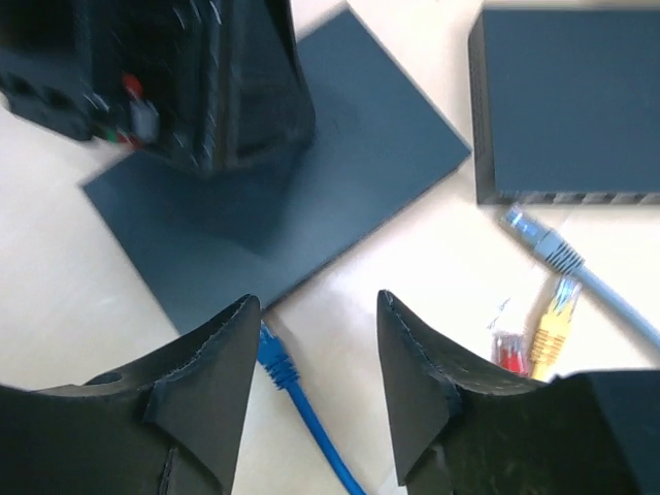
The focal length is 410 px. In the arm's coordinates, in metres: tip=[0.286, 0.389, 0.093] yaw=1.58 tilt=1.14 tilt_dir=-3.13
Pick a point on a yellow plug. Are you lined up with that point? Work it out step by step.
Yellow plug: at (553, 330)
Spot straight below the gripper: (323, 318)
Offset right in the picture: about 0.110 m
Offset up in the picture: about -0.008 m
Picture right, in the arm's axes = (cos(yaw), sin(yaw)) = (cos(1.58), sin(1.58)) = (-0.009, 1.000)
Picture up, in the arm's axes = (-sin(yaw), cos(yaw)) = (-1.000, -0.009)
Move = offset right * picture right + offset up * picture up = 0.110 * (-0.009, 1.000) + (-0.008) * (-1.000, -0.009) = (0.007, 0.110) m
Goal = tip + move = (0.286, 0.389) + (0.007, 0.110) = (0.293, 0.499) m
Distance to move = sqrt(0.007^2 + 0.110^2) = 0.110 m
Lined up (within 0.02 m)? 0.110 >= 0.02, so no
